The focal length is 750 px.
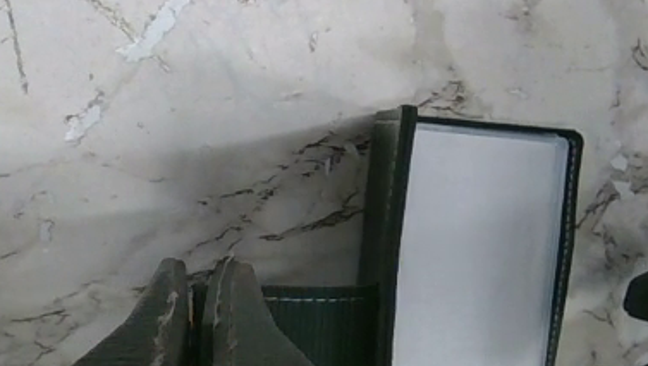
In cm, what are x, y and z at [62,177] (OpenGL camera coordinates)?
(-6.8, 0.1, -18.8)

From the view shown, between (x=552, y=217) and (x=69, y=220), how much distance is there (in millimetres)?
147

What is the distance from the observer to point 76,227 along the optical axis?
19.1 centimetres

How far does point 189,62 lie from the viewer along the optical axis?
202 millimetres

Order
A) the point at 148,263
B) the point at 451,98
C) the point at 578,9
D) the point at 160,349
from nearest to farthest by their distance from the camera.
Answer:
the point at 160,349, the point at 148,263, the point at 451,98, the point at 578,9

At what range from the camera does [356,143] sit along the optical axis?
0.232 meters

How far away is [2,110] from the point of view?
0.585 ft

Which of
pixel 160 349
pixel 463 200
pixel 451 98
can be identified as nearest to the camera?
pixel 160 349

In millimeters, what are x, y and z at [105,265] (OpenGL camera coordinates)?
(-59, -22, -196)

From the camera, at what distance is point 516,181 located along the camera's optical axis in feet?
0.764

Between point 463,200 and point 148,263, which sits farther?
point 463,200

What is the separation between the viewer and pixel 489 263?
23.0 centimetres

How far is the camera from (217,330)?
10.2 centimetres

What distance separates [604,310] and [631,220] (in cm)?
3.6

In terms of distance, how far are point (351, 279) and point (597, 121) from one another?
116mm

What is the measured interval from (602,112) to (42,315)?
0.688 ft

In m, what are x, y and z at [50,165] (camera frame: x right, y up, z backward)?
(-0.071, 0.004, -0.186)

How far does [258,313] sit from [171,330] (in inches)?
0.59

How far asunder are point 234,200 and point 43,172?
0.179 ft

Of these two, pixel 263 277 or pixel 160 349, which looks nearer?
pixel 160 349

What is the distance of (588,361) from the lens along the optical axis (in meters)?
0.296

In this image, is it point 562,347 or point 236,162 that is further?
point 562,347

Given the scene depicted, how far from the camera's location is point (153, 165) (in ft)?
0.656
